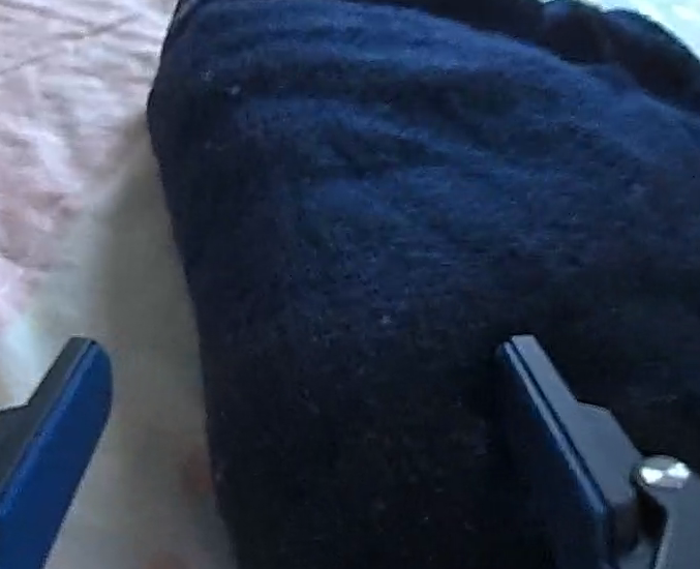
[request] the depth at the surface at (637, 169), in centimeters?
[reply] Estimated at 14.5 cm.
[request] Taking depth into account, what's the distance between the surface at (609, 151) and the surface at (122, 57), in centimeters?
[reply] It comes to 18.4 cm.
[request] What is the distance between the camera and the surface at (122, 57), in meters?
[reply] I'd estimate 0.228 m.
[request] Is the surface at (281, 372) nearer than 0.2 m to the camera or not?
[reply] Yes
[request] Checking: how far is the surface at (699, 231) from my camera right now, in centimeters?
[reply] The depth is 13.9 cm.
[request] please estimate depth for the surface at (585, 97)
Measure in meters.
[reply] That's 0.160 m.
